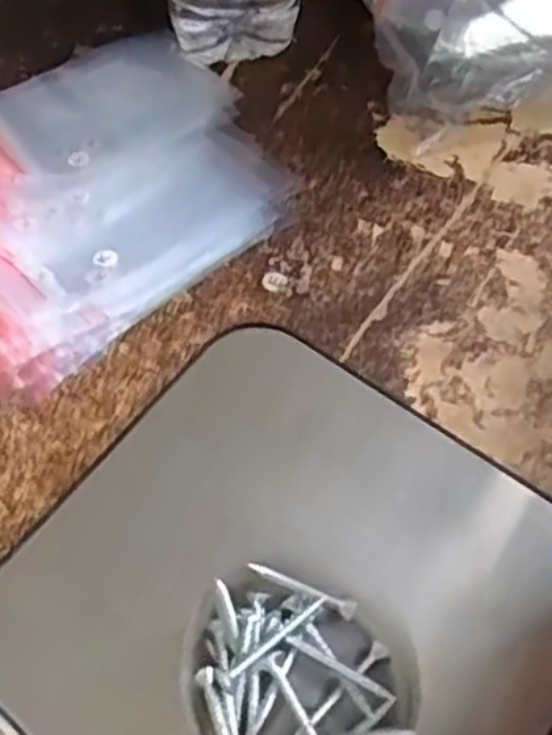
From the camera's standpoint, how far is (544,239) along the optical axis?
34.2cm

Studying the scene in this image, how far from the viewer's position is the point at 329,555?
259 mm

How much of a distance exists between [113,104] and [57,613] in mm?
233

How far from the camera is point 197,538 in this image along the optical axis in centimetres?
25.5

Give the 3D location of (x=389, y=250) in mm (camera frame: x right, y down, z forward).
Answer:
(45, -49, 340)

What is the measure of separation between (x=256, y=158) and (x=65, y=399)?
137mm

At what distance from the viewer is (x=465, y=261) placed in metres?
0.337

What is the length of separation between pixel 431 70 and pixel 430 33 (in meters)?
0.020

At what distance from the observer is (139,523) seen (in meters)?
0.252

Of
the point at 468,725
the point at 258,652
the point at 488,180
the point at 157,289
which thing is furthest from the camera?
the point at 488,180

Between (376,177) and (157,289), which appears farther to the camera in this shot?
(376,177)

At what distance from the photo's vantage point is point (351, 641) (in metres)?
0.232

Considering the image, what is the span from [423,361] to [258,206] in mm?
93

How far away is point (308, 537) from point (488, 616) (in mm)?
54

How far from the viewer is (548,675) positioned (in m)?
0.242

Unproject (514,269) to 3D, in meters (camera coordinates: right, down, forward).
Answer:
(0.092, -0.040, 0.335)

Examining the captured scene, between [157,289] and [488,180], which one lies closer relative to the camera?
[157,289]

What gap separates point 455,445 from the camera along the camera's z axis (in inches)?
10.27

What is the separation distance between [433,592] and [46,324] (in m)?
0.158

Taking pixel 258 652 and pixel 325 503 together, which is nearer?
pixel 258 652

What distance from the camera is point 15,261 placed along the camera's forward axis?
1.023 feet

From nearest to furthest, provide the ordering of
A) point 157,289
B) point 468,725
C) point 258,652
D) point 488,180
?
point 258,652, point 468,725, point 157,289, point 488,180

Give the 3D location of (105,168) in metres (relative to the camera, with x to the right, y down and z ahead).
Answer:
(-0.074, -0.087, 0.350)
